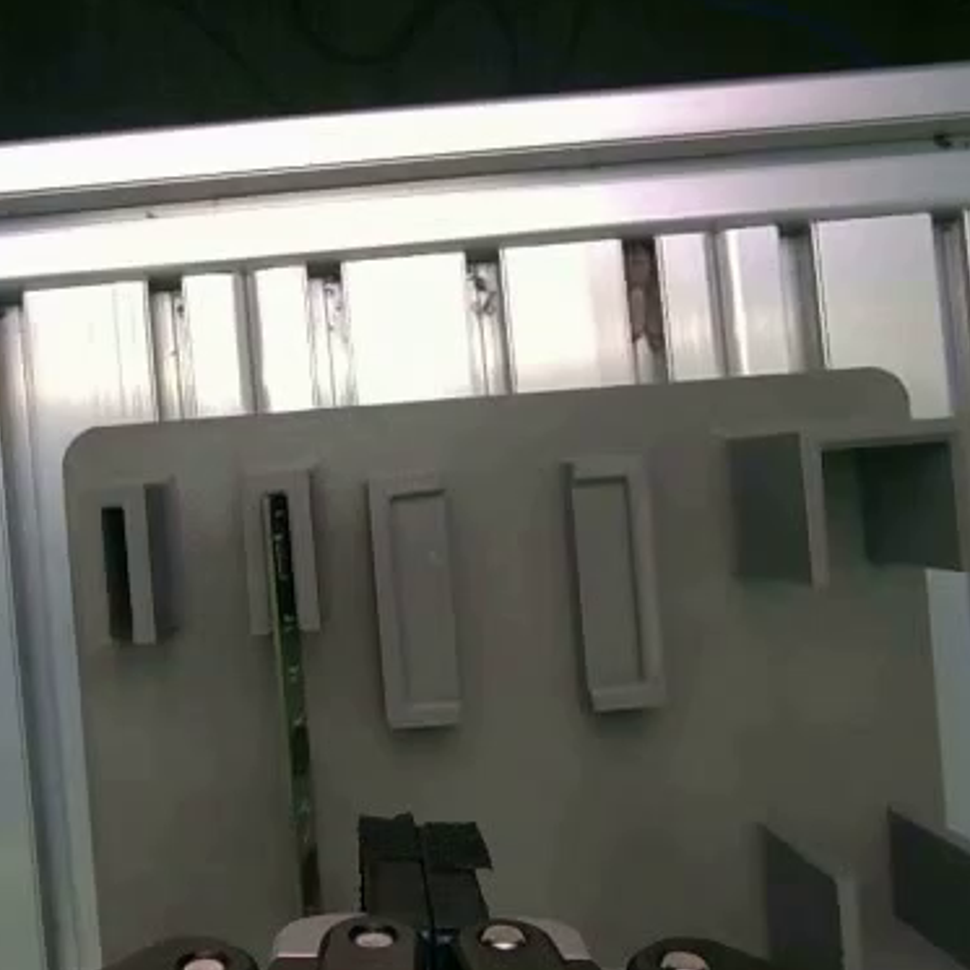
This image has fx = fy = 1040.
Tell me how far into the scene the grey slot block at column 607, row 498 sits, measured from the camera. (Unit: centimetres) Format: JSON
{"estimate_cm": 24.0}
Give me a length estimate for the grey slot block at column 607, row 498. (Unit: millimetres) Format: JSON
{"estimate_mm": 57}
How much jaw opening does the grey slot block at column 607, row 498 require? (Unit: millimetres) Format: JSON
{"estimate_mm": 18}
